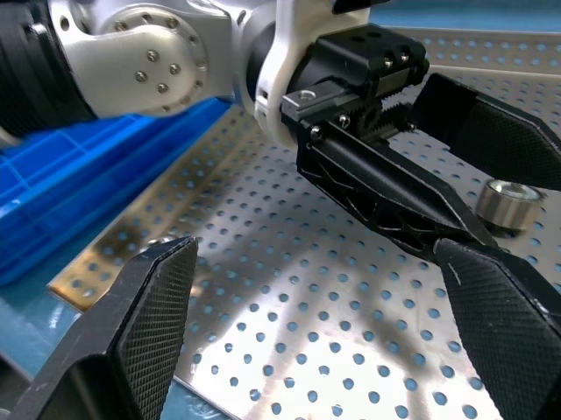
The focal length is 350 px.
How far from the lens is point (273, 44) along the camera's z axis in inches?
5.45

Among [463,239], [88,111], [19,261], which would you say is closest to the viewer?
[463,239]

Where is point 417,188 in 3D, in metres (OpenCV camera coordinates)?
(0.042, -0.007, 0.102)

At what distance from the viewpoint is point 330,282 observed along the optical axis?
22.0 centimetres

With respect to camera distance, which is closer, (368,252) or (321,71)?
(321,71)

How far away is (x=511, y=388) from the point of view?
0.067 metres

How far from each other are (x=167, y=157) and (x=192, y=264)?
261mm

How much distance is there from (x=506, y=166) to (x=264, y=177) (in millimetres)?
193

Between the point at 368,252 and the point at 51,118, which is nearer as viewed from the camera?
the point at 51,118

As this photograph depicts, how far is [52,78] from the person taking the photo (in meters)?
0.147

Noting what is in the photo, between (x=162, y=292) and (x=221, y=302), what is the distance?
0.510ft

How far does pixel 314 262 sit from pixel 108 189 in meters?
0.194

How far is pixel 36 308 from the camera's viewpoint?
0.258 m

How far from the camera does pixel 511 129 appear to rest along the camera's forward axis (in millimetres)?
129

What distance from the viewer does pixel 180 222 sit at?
280 mm

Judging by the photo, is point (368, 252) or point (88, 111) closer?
point (88, 111)

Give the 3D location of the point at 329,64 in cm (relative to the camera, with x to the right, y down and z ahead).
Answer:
(2.1, -5.7, 13.3)

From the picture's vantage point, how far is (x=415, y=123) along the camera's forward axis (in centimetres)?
16.0

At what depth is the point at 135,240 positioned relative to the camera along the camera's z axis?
0.868 ft

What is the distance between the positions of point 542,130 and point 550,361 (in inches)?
3.87

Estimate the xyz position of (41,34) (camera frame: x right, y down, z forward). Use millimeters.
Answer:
(-97, -73, 141)

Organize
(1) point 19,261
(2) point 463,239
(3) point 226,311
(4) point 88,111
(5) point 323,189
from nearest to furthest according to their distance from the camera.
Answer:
(2) point 463,239, (5) point 323,189, (4) point 88,111, (3) point 226,311, (1) point 19,261

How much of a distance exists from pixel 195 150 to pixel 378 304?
0.192m
